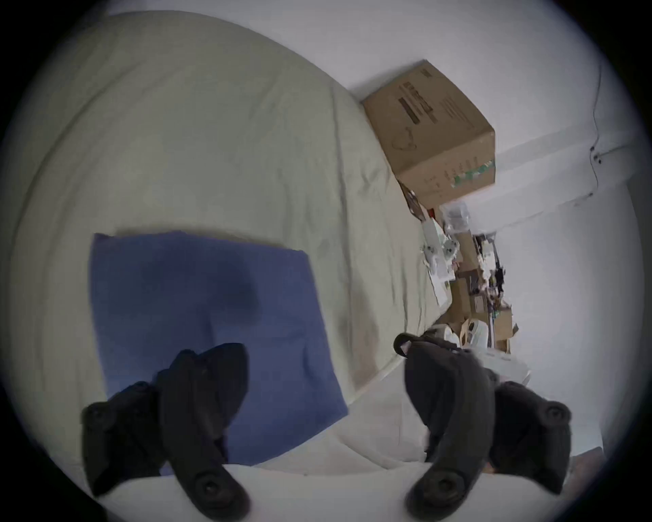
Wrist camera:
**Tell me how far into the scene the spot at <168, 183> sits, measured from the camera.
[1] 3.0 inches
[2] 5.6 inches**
[2]

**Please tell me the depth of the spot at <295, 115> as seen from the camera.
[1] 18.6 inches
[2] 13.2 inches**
[2]

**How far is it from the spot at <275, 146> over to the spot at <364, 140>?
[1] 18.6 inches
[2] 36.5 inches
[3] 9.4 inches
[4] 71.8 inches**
[1]

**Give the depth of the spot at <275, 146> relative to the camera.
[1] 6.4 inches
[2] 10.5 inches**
[2]

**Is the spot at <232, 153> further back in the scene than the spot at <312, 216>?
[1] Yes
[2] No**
[2]

